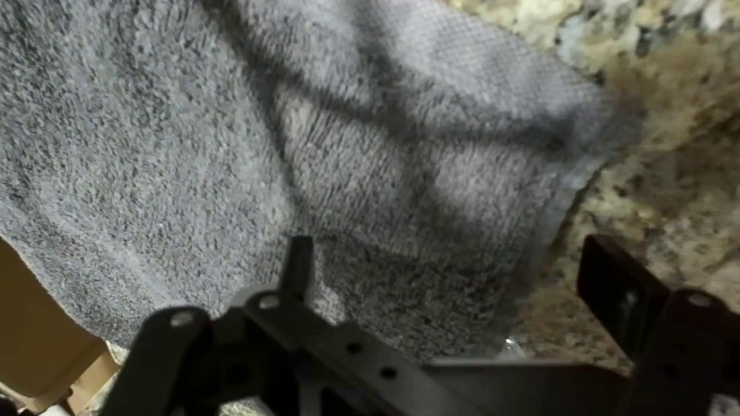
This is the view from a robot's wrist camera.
depth at pixel 136,294: 12.1 in.
straight-line distance pixel 451,147 to pixel 503,310: 2.9 in.
deeper object, pixel 503,310 vs pixel 451,147: Pixel 503,310.
nearer to lens (pixel 510,170 / pixel 641,394): Pixel 641,394.
